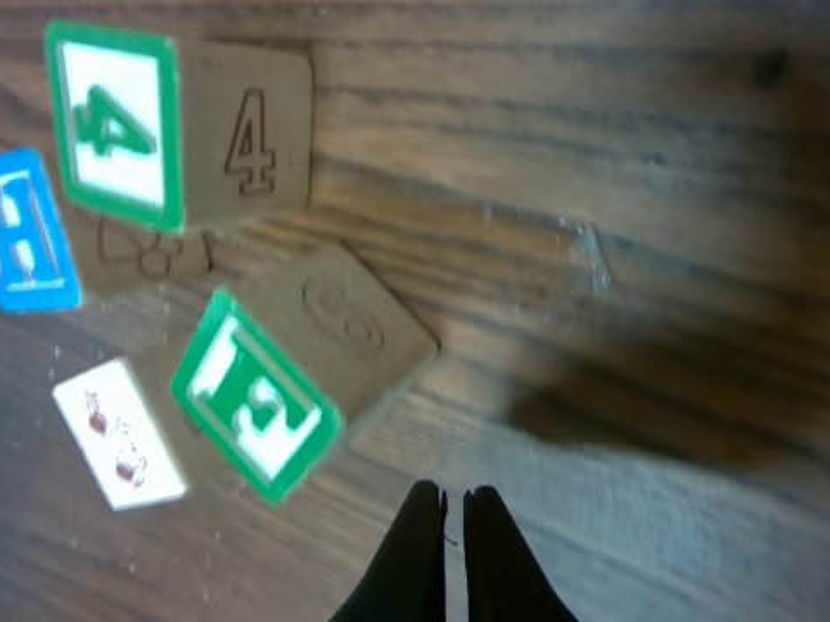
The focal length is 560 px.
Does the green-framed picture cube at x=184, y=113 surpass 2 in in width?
No
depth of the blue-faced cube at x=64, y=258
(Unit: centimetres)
10.4 cm
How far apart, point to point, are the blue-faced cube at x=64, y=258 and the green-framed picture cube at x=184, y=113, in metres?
0.044 m
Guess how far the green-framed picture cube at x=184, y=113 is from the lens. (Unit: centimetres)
8.3 cm
